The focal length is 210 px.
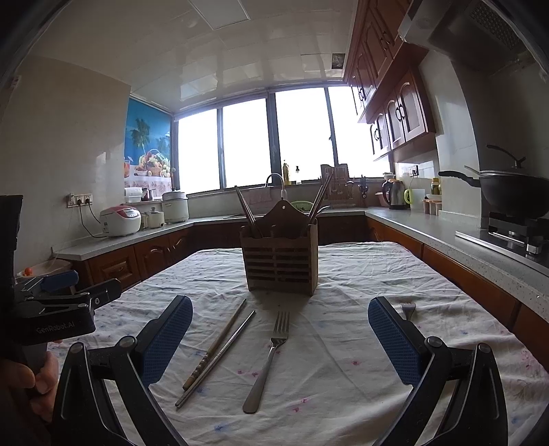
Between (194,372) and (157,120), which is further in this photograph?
(157,120)

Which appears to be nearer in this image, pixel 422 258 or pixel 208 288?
pixel 208 288

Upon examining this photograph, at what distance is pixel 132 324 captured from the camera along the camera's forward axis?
0.293 meters

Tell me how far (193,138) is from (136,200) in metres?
1.221

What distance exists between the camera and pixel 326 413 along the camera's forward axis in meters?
0.140

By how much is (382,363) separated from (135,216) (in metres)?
1.593

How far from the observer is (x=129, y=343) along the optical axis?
0.198 ft

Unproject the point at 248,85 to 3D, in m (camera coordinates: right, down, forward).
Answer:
(-0.363, -1.766, 2.010)

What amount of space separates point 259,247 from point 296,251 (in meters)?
0.078

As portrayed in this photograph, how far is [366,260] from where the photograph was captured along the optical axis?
565 mm

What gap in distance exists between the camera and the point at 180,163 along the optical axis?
2502mm

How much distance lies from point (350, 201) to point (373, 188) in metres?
0.291

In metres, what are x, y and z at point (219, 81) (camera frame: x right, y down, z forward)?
(-0.663, -1.705, 1.809)

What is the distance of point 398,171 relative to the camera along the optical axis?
193.7 cm

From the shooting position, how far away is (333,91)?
6.685ft

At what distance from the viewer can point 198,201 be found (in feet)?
7.770

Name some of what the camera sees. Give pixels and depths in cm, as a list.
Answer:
- wooden chopstick (216, 343): 26.1 cm
- steel fork (269, 360): 22.9 cm
- slatted wooden utensil holder (280, 261): 41.2 cm

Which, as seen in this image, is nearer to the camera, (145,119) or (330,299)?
(330,299)
